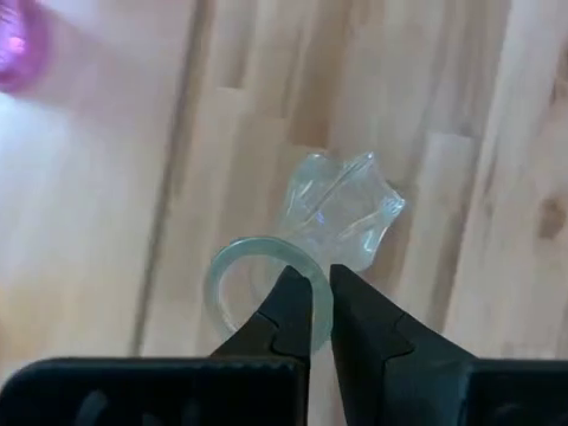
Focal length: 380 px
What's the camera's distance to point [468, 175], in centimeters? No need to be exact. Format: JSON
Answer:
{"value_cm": 33}
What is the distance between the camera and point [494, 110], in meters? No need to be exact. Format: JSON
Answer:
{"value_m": 0.32}
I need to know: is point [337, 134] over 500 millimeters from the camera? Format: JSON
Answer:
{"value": false}
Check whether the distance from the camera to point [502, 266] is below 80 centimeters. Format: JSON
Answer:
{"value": true}
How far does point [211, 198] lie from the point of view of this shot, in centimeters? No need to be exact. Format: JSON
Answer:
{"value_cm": 38}
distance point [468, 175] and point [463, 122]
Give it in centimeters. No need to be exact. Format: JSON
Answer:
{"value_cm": 5}
